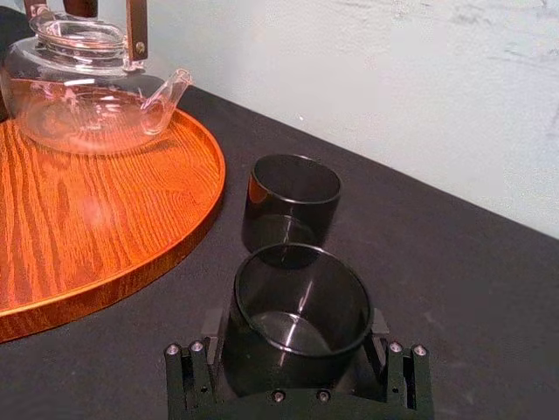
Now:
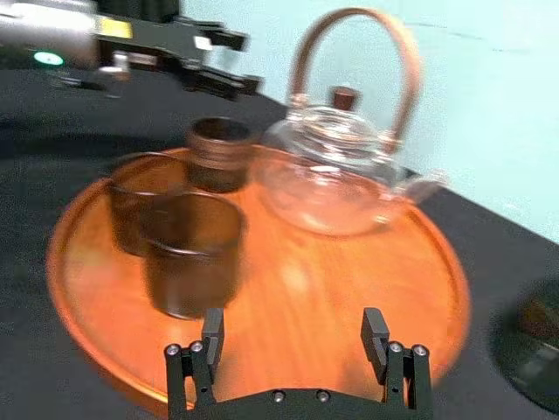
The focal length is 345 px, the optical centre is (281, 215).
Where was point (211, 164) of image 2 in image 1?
out of view
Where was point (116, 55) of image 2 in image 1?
out of view
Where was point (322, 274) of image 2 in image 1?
[82, 190]
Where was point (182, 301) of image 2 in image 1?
out of view
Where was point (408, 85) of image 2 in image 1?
out of view
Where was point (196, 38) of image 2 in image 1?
out of view
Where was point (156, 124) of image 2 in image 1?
out of view
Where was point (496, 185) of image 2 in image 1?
[289, 99]
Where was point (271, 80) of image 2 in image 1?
hidden
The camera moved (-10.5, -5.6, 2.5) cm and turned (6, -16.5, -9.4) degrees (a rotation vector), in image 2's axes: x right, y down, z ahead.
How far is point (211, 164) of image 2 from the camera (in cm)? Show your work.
Match in image 1: out of view, so can't triangulate
Depth by eye ~ 34.6 cm
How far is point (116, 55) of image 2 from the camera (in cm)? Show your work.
Match in image 1: out of view, so can't triangulate
Depth by eye ~ 30.5 cm
